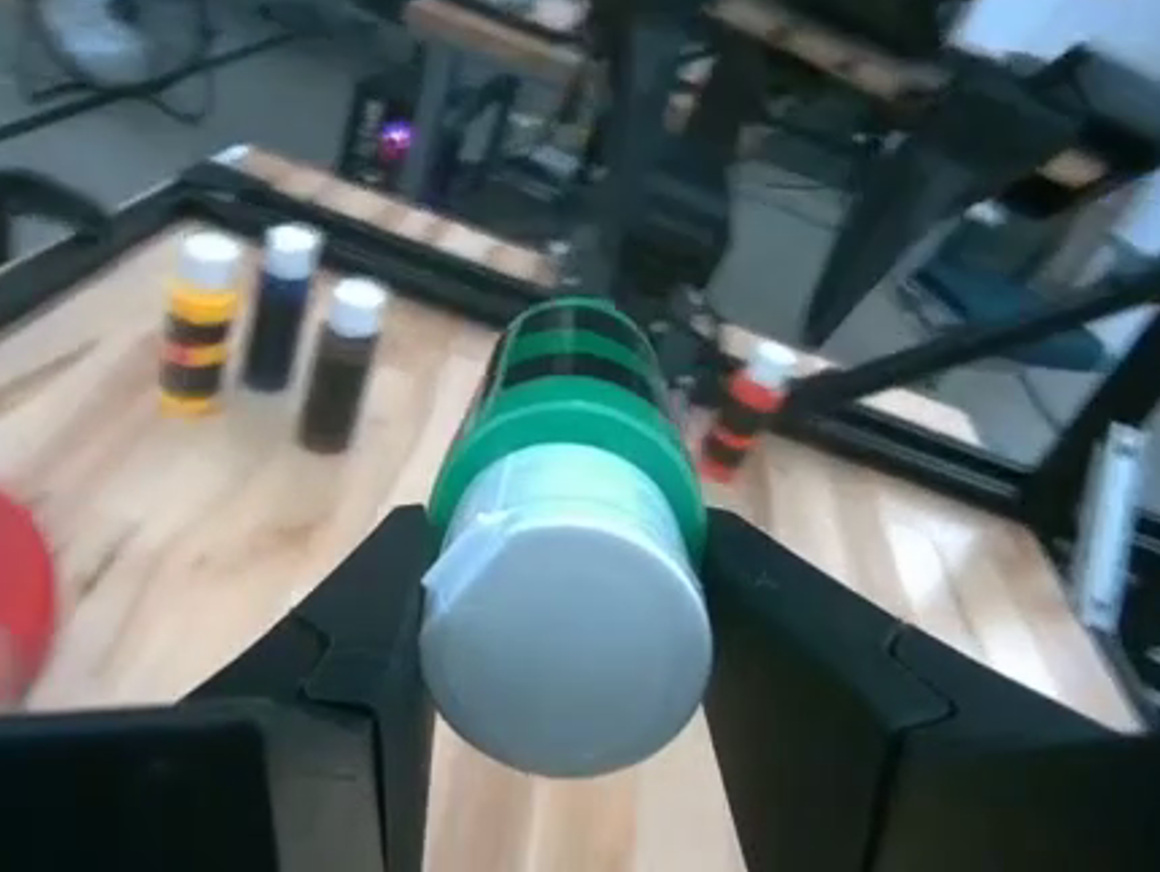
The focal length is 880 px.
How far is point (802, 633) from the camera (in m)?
0.07
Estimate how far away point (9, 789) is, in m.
0.03
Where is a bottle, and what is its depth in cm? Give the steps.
Pixel: (295, 241)
Edges: (268, 389), (295, 226)
Apparent size = √((295 − 268)² + (389 − 226)²) = 165 px
Real size ≈ 10.0 cm
Distance = focal length × real size / apparent size = 880 × 10.0 / 165 = 53.3 cm
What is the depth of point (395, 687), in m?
0.07
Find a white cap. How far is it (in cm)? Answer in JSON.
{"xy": [360, 295], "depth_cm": 47.0}
